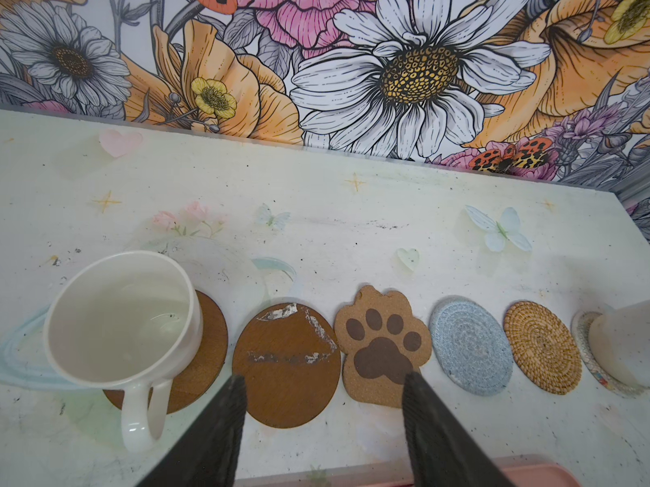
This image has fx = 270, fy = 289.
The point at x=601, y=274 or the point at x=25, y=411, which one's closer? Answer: I'd say the point at x=25, y=411.
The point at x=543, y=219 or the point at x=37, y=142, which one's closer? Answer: I'd say the point at x=37, y=142.
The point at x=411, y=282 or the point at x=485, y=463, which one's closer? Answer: I'd say the point at x=485, y=463.
